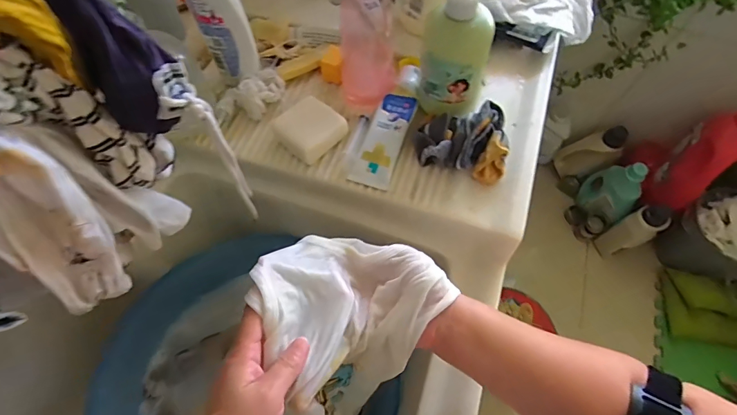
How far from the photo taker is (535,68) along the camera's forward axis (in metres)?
0.52

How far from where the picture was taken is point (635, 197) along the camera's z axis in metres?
1.31

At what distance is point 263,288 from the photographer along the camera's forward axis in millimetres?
316

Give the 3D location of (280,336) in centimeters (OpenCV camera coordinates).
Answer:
(-7.1, 10.4, 31.9)

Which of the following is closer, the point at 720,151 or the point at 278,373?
the point at 278,373

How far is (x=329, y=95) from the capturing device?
0.51m

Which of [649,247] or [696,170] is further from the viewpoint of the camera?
[649,247]

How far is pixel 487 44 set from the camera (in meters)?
0.40

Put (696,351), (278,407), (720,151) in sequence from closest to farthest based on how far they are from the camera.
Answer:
(278,407) → (720,151) → (696,351)

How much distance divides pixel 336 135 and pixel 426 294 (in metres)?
0.21

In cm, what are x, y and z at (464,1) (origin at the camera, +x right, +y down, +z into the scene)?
(8.9, -19.1, 36.7)

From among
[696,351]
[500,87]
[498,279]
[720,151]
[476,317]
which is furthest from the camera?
[696,351]

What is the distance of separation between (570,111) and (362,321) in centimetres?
131.6

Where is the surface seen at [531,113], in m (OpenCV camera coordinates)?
(0.199, -0.115, 0.485)

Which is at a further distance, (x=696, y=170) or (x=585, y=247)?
(x=585, y=247)

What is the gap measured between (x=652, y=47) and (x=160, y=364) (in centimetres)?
138.0

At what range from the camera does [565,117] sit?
139.2 cm

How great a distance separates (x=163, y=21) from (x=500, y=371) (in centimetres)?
55.0

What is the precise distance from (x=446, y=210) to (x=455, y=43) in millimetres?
171

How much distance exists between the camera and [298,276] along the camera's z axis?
340 mm

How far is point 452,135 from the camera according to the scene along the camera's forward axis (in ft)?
1.41

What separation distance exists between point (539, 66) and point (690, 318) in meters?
1.33

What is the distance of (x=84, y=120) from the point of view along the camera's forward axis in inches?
9.83
